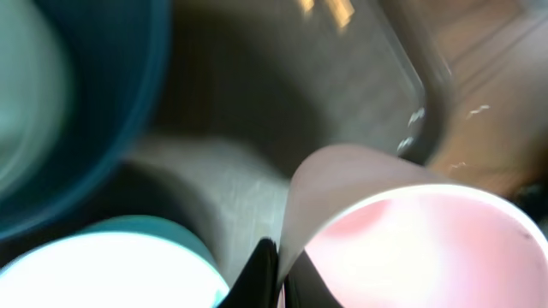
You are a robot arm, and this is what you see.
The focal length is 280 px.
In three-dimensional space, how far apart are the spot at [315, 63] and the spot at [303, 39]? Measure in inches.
0.6 inches

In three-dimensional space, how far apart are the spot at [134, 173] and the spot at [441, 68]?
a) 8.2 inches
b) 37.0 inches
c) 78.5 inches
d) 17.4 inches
a

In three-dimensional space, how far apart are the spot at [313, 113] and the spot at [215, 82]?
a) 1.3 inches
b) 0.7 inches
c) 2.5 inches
c

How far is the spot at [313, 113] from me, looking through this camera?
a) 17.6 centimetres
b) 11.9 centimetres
a

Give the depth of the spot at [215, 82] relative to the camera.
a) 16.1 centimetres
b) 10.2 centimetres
a

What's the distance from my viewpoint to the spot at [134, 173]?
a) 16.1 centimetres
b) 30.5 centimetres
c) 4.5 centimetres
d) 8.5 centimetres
a

